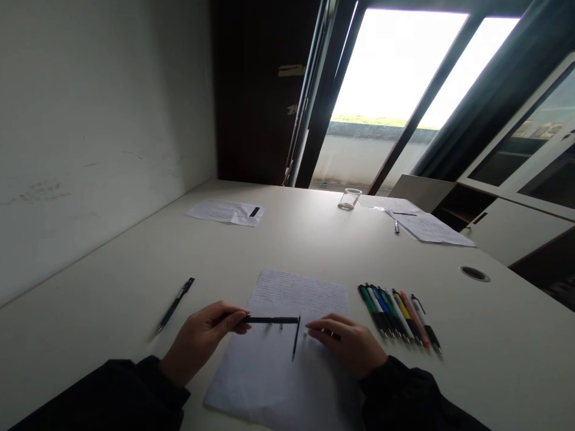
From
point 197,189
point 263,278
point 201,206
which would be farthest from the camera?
point 197,189

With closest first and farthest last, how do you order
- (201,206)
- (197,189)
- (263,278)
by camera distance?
(263,278)
(201,206)
(197,189)

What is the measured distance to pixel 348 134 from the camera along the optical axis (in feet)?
6.338

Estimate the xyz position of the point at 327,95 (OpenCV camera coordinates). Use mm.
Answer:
(324, -1302, 1563)

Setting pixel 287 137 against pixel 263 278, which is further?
pixel 287 137

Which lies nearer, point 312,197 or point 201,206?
point 201,206

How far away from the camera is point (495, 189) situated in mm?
1555

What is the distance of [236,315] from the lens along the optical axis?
11.40 inches

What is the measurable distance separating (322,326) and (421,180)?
2127 mm

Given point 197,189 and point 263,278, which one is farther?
point 197,189

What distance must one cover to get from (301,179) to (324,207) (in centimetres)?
128.7

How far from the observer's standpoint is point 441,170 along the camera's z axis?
1.851 metres

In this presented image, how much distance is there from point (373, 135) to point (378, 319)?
6.879ft

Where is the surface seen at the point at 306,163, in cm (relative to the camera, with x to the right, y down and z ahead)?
(19.6, -73.7, 202.3)

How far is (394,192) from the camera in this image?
211.7 cm

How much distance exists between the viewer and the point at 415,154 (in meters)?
2.109

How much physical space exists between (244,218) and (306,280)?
1.230 feet

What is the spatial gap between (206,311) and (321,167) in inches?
120.34

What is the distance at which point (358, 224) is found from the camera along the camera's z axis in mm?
840

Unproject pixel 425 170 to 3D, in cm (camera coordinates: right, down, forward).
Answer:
(127.4, -55.2, 189.2)

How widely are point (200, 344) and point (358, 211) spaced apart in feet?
2.802

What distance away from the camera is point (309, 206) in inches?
36.31

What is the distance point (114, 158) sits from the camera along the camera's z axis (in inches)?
18.18
